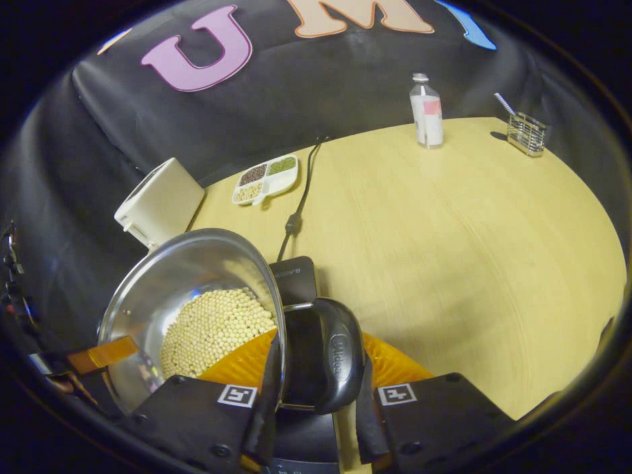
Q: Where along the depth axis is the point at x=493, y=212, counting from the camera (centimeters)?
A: 21.2
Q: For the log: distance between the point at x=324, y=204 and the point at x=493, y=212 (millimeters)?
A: 247
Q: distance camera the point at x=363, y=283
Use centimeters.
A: 22.0
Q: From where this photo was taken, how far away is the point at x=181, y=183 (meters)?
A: 0.411
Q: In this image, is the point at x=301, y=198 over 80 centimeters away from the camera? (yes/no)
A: No
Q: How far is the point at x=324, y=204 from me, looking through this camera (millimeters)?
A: 325
